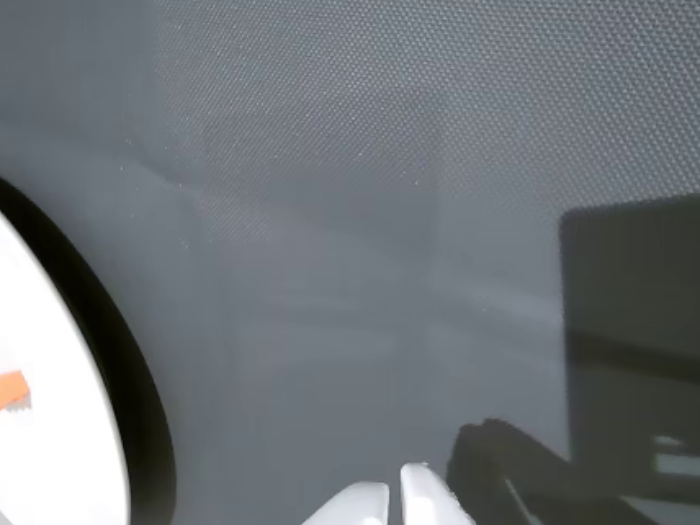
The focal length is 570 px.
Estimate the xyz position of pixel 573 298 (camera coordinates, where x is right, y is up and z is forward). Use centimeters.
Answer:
(4.0, -0.6, 10.2)

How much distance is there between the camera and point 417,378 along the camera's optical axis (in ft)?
0.419

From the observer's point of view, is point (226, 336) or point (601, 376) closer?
point (601, 376)

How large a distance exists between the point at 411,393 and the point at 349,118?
6.3cm

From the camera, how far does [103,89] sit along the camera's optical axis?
0.163 m

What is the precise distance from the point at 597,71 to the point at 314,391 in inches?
3.89

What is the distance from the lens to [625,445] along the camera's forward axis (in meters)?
0.105

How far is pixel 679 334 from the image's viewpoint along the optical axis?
94mm

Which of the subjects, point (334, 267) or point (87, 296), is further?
point (87, 296)

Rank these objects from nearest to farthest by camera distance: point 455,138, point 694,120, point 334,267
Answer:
point 694,120, point 455,138, point 334,267

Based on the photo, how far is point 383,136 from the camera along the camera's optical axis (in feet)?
0.377

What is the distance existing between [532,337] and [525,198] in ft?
0.088

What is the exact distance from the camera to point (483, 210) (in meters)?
0.107

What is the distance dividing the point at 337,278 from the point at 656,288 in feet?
0.214

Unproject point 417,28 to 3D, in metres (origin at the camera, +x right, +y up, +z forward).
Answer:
(0.012, 0.042, 0.105)

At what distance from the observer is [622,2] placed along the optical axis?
0.086 metres

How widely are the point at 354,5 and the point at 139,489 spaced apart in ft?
0.672

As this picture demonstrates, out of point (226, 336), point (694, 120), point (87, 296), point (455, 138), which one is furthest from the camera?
point (87, 296)

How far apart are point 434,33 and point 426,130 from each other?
1.7cm

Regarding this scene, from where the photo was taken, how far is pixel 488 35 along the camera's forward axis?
9.8 centimetres

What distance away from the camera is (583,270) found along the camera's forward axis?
0.329ft

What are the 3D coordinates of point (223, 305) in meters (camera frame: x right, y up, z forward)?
(-0.036, -0.012, 0.161)
